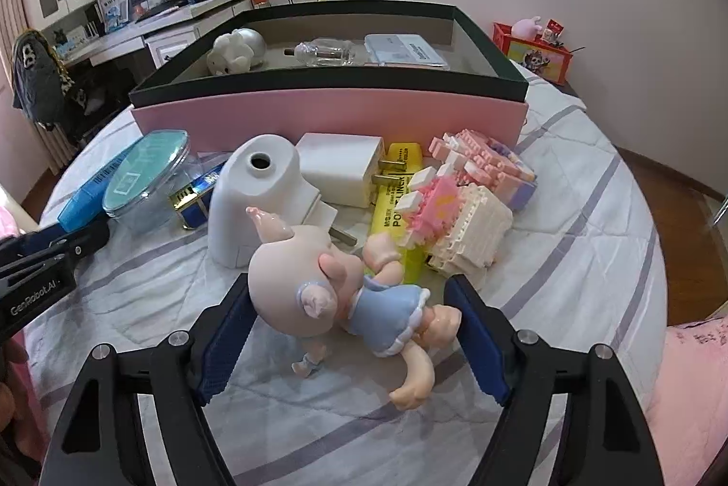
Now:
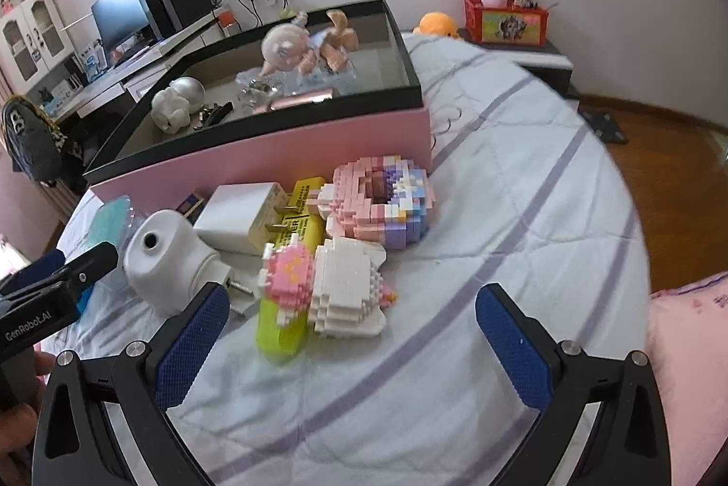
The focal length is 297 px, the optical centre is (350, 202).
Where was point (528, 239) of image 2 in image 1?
[588, 228]
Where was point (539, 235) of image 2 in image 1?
[596, 226]
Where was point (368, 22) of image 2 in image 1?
[436, 24]
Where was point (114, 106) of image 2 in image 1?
[127, 62]
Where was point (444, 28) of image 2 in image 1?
hidden
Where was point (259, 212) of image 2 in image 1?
[371, 159]
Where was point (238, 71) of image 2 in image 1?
[300, 39]
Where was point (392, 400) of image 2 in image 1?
hidden
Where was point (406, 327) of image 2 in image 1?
[509, 285]
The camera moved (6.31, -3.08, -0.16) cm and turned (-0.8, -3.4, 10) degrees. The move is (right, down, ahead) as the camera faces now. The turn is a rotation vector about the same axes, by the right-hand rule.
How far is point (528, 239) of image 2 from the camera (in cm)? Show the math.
Same point in image 1: (588, 228)
Lens distortion: too large to triangulate
Depth by eye ≈ 12.8 cm
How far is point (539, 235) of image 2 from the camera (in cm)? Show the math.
Same point in image 1: (596, 226)
Lens distortion: too large to triangulate
Depth by eye ≈ 12.8 cm
